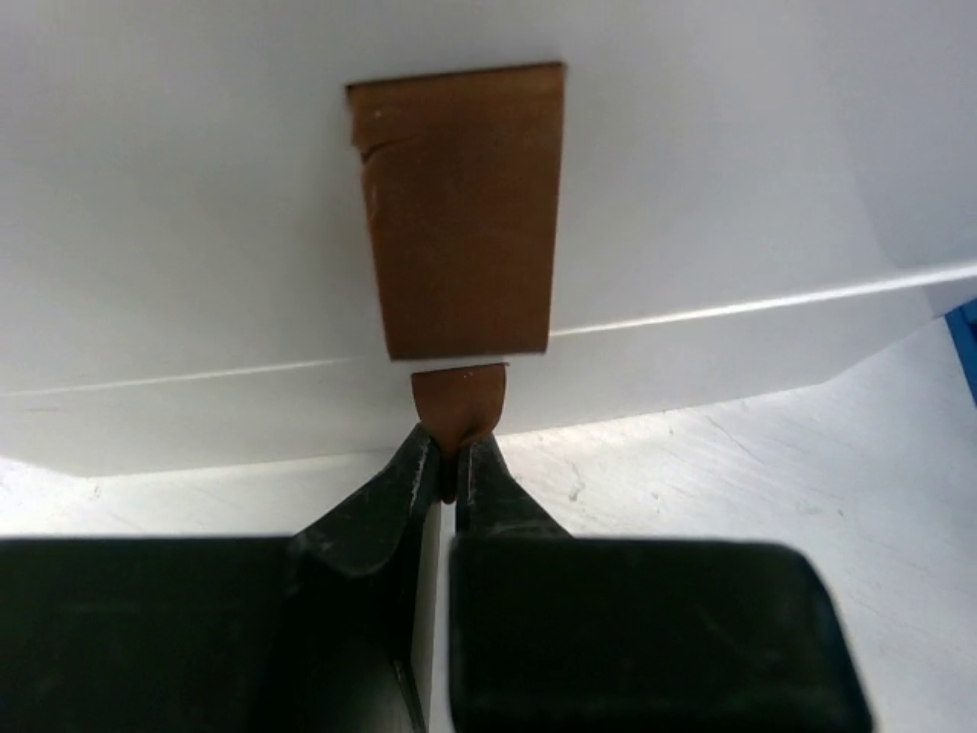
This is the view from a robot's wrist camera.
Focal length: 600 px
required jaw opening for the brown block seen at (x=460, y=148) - 22 millimeters.
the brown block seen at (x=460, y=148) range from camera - 64 millimeters.
